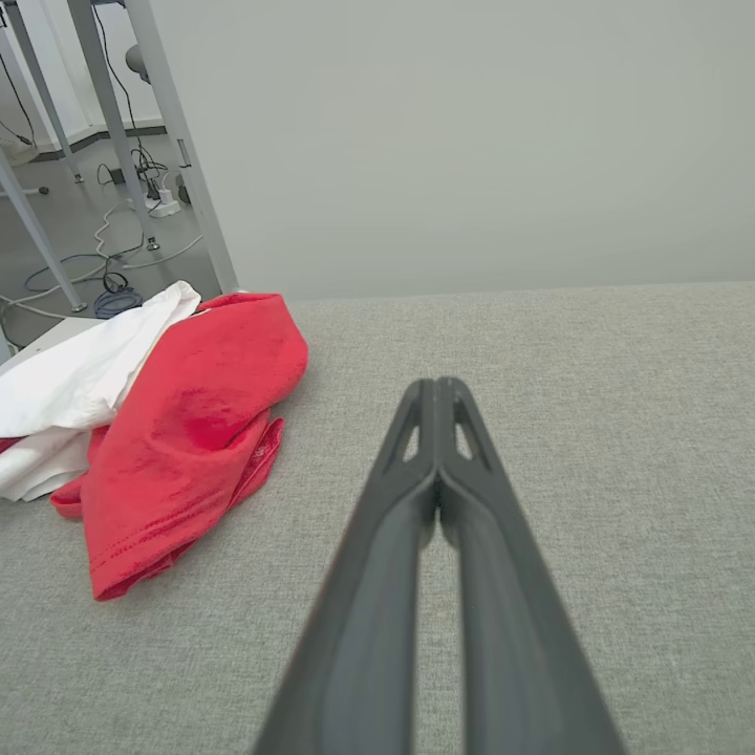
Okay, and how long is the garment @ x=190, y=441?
7.3 inches

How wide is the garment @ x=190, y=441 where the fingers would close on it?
3.1 inches

